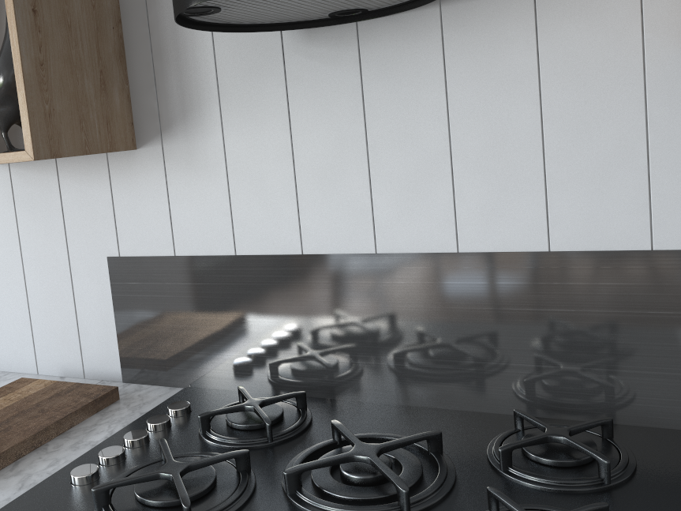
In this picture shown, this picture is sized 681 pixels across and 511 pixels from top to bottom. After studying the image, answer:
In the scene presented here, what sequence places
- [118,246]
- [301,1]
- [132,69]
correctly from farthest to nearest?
[118,246] → [132,69] → [301,1]

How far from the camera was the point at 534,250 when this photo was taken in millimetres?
1214

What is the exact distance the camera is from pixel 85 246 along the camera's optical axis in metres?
1.58

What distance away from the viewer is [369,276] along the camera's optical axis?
4.37 ft

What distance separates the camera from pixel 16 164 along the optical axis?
63.5 inches

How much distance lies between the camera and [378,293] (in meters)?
1.33

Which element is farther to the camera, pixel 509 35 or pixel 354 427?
pixel 354 427

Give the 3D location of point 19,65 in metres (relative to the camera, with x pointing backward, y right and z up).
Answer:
(-1.18, -0.57, 0.34)

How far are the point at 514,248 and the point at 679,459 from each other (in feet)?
1.29

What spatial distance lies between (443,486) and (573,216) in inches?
18.9

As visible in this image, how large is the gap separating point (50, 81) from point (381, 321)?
0.77m

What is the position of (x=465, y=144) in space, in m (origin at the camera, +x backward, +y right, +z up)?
(-1.22, 0.22, 0.19)

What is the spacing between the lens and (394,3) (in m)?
1.16

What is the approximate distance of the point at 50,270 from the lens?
5.37 feet

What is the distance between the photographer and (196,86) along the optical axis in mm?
1390

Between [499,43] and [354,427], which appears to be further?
[354,427]

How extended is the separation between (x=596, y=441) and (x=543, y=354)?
164 millimetres

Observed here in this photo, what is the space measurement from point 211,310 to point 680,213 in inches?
35.3

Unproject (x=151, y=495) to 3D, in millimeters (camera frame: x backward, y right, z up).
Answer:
(-1046, -279, -356)

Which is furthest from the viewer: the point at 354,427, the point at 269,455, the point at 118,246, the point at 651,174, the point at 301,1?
the point at 118,246

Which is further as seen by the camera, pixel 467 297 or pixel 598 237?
pixel 467 297

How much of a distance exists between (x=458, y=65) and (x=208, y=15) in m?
0.43

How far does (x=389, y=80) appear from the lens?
124cm
